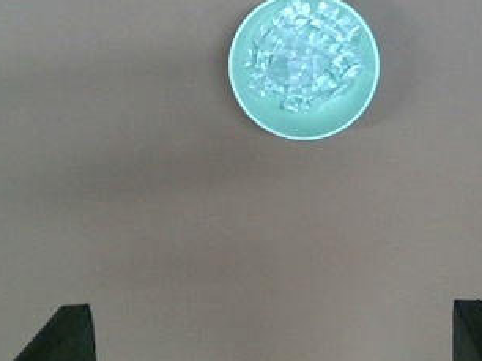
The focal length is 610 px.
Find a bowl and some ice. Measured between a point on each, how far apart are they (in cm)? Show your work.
Bowl: at (238, 85), depth ~ 56.0 cm
Ice: at (304, 54), depth ~ 56.6 cm
Gap across the image ~ 6.7 cm
Depth gap = 56.6 - 56.0 = 0.6 cm
Straight-line distance = sqrt(gap across the image**2 + depth gap**2) = sqrt(6.7**2 + 0.6**2) = 6.7 cm
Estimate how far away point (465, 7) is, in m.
0.580
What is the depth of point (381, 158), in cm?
61.1
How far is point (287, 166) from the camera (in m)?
0.615
